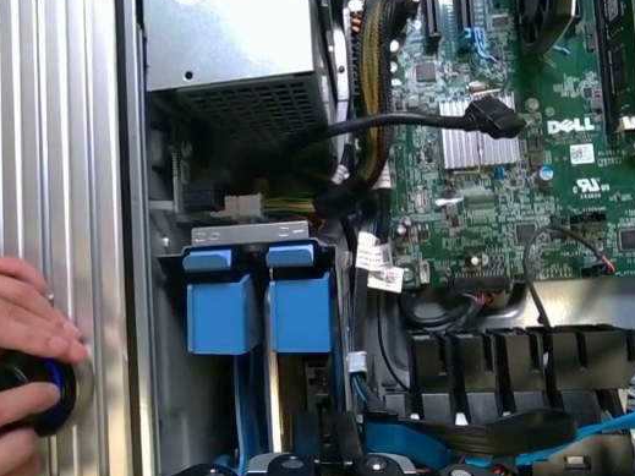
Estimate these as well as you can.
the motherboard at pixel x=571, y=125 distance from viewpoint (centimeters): 30.0
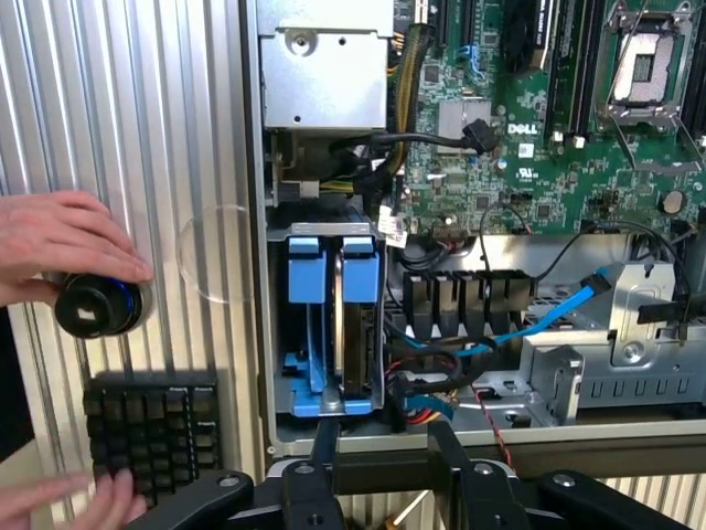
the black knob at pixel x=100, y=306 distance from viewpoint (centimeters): 35.8
